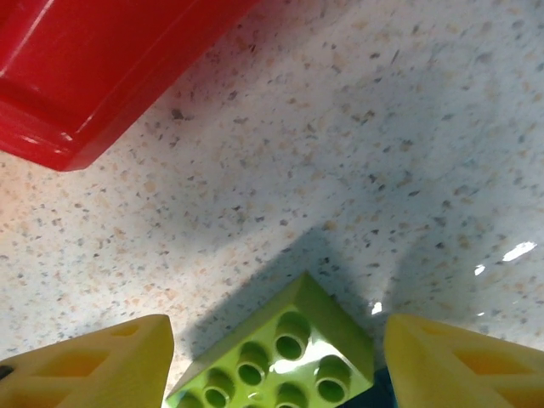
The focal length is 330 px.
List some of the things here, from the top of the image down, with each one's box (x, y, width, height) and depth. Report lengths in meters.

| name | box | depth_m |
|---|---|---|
| red plastic object | [0, 0, 256, 171] | 0.066 |
| green toy brick | [167, 274, 207, 134] | 0.089 |

